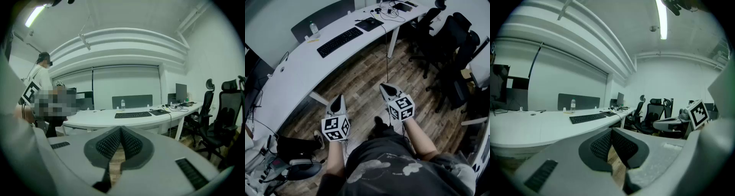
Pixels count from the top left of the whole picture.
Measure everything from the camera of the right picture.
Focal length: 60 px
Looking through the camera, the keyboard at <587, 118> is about 0.6 metres away.
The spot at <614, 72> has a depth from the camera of 1.7 metres.
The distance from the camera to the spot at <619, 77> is 2.1 metres.
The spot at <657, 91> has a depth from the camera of 1.8 metres.
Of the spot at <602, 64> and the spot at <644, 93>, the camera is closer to the spot at <602, 64>.
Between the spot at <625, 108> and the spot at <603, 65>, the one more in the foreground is the spot at <603, 65>.
